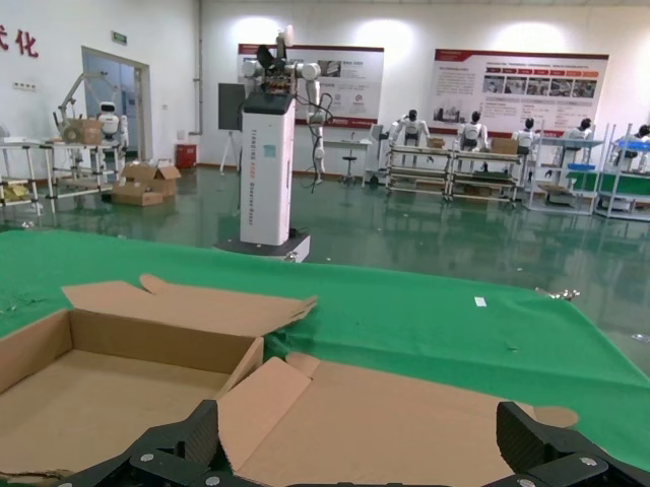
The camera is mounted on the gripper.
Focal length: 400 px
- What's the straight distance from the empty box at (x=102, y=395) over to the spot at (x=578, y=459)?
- Looks like 0.45 m.
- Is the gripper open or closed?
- It is open.
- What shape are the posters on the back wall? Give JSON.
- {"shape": "rectangular"}
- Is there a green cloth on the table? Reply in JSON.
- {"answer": "yes"}
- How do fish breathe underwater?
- Fish use their gills to take oxygen from the water.
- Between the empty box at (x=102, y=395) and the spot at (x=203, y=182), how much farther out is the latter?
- My estimate is 5.81 m.
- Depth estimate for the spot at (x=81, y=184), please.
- About 4.88 m.
